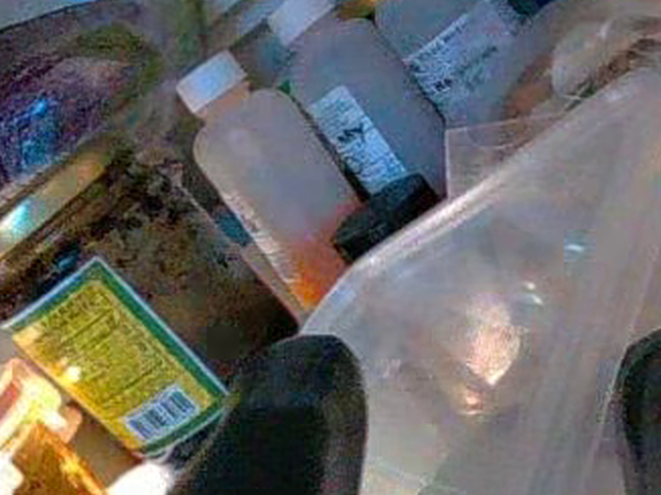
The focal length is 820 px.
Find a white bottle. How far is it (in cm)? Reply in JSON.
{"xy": [368, 108], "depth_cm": 29.5}
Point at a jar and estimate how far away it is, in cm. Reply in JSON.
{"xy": [116, 285], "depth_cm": 21.9}
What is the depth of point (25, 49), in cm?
26.3
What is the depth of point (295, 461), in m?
0.069
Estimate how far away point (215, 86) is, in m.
0.296
